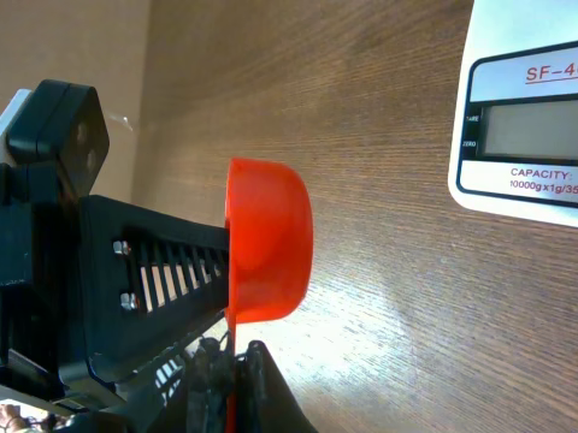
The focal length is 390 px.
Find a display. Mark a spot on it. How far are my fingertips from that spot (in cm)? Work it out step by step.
Where the fingertips would meet: pixel (238, 359), depth ≈ 9.5 cm
Display: pixel (562, 130), depth ≈ 13.8 cm
Ahead = object depth - fingertip depth = 13.8 - 9.5 = 4.3 cm
Right of the fingertips ≈ 11.5 cm
Down from the fingertips ≈ -6.5 cm
Straight-line distance = √(ahead² + right² + down²) = √(4.3² + 11.5² + (-6.5)²) = 13.9 cm
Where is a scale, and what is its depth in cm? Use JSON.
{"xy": [538, 158], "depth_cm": 14.5}
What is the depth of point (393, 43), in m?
0.233
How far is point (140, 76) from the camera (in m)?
0.822
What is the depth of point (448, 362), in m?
0.189
